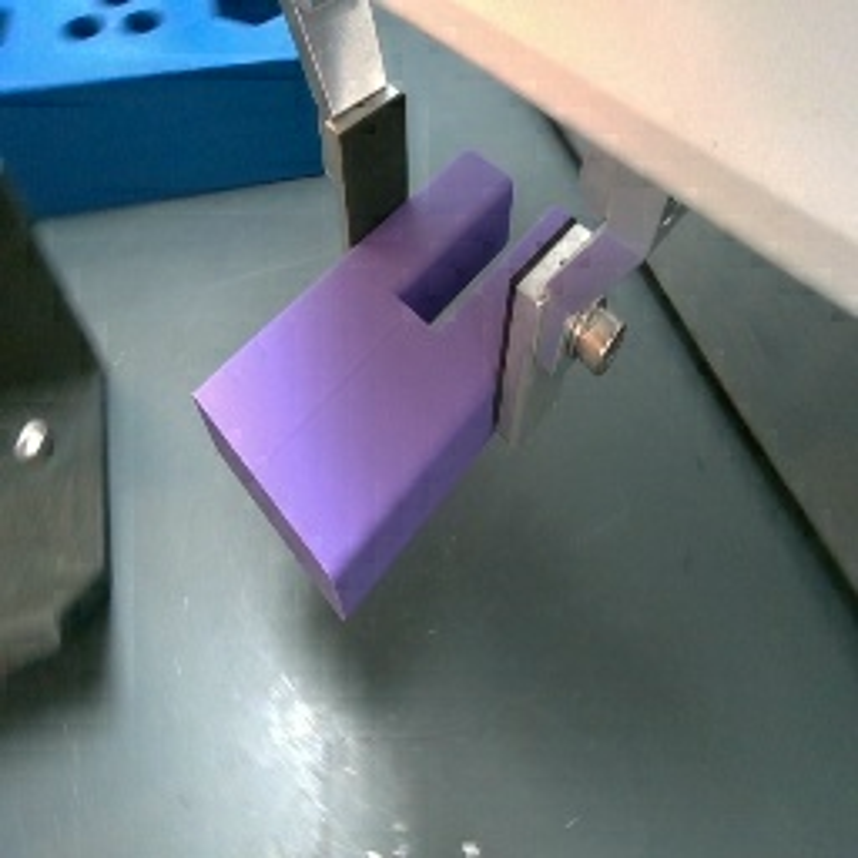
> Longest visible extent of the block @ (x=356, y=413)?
10.4 cm
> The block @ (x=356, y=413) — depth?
12.4 cm
